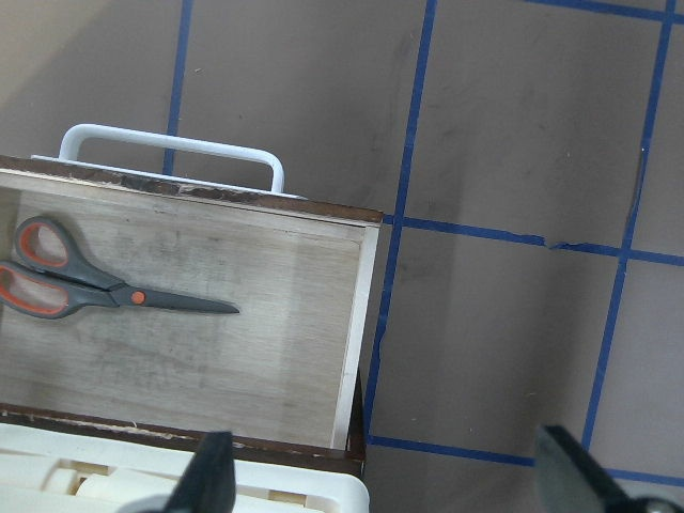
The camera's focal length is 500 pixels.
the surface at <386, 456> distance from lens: 53.9 cm
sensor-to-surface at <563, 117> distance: 50.0 cm
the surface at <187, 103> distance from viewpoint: 50.5 cm
